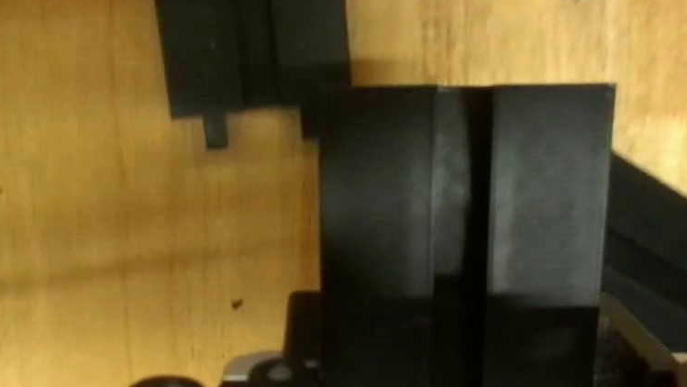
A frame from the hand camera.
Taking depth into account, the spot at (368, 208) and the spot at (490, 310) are 1.4 inches apart.
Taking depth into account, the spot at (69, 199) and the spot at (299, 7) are 4.2 inches apart.
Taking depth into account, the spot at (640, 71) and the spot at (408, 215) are 6.6 inches apart.
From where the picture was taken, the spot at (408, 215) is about 5.8 inches away.
